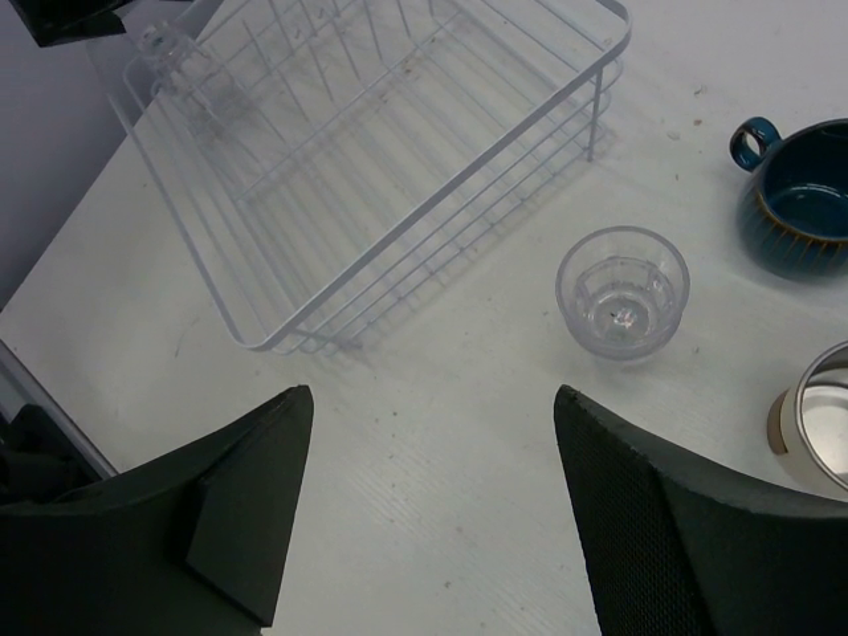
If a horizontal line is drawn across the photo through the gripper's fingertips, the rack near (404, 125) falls above it.
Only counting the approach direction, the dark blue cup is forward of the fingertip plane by 197mm.
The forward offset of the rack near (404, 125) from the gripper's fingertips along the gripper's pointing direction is 360mm.
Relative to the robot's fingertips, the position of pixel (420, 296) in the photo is higher.
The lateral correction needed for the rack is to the left.
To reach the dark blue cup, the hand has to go right.
